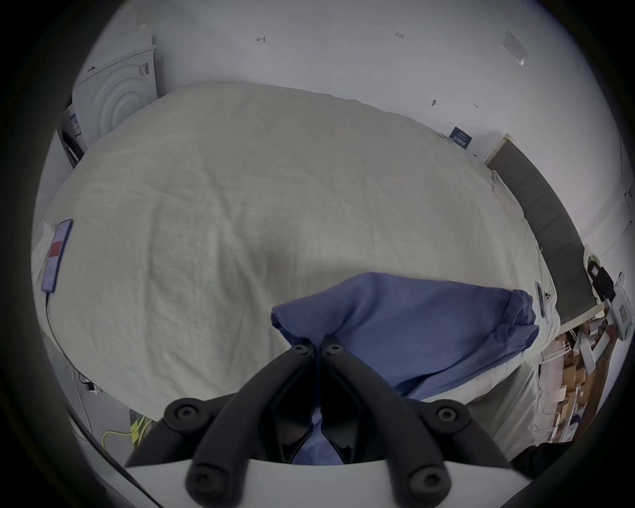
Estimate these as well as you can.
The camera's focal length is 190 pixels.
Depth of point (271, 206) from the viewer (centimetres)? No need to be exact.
26
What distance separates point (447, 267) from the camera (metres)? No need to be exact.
0.30
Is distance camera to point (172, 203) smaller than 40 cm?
yes
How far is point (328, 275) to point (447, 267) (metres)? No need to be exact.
0.24
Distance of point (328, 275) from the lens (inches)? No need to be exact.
9
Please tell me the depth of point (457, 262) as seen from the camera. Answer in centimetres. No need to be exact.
31
